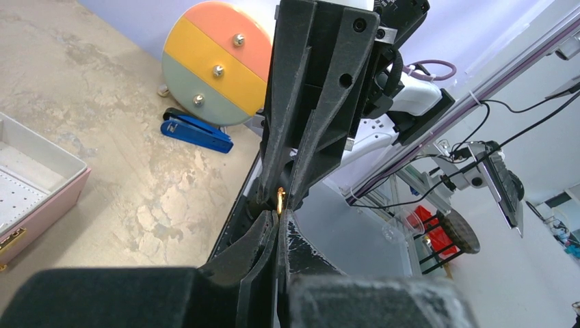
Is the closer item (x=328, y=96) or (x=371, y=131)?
(x=328, y=96)

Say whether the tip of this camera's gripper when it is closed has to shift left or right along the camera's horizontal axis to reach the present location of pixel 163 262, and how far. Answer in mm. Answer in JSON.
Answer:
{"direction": "left", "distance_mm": 182}

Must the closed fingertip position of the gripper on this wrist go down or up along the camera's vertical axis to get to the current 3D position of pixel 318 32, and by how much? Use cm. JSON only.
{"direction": "up", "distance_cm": 10.8}

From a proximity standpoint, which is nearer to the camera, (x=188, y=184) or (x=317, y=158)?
(x=317, y=158)

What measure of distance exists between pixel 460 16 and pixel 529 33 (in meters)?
0.16

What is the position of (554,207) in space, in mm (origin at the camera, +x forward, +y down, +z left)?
(2441, 341, -2184)

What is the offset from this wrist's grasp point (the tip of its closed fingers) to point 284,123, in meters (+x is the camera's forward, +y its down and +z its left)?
(0.019, -0.050, -0.002)

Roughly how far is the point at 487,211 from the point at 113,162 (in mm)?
3101

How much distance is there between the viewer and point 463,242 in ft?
5.68

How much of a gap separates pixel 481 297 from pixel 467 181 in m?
2.08

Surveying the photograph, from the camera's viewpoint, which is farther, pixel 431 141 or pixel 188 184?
pixel 431 141

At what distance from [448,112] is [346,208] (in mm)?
361

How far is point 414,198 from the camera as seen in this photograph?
1313 millimetres

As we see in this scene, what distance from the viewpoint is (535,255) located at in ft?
7.32

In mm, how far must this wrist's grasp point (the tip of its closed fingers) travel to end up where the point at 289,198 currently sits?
11

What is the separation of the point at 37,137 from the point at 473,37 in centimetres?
85.2

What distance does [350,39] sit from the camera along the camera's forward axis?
0.17 meters

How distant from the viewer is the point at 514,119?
1.99m

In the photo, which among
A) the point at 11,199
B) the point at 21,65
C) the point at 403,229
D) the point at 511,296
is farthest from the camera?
the point at 511,296

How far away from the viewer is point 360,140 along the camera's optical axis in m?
0.53

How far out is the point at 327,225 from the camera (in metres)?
0.73

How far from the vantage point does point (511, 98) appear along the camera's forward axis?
186.9 centimetres

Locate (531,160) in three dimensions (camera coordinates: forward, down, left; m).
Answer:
(2.271, -0.052, -1.851)

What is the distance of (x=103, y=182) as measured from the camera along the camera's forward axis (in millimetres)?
440

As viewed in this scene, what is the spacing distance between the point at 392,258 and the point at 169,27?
2.757ft

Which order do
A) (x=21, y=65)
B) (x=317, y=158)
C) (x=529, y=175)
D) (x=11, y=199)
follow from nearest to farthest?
(x=317, y=158) < (x=11, y=199) < (x=21, y=65) < (x=529, y=175)

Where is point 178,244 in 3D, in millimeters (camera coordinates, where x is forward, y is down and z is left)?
(456, 121, 180)
